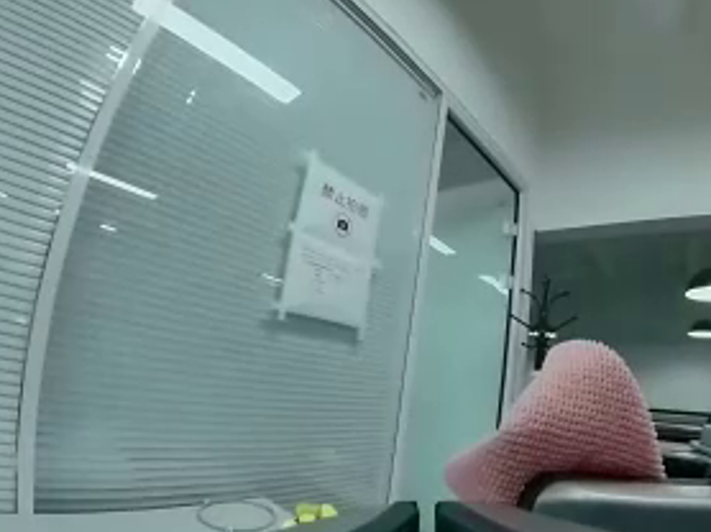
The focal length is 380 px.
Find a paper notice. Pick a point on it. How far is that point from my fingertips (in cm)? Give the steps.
Where the fingertips would meet: at (441, 494), depth ≈ 11.0 cm
Paper notice: at (328, 257), depth ≈ 108.6 cm
Ahead = object depth - fingertip depth = 108.6 - 11.0 = 97.6 cm
Right of the fingertips ≈ -25.7 cm
Down from the fingertips ≈ -22.6 cm
Total distance = √(ahead² + right² + down²) = √(97.6² + (-25.7)² + (-22.6)²) = 103.4 cm
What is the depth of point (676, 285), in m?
3.33
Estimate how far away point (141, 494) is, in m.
0.68
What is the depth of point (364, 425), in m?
1.22
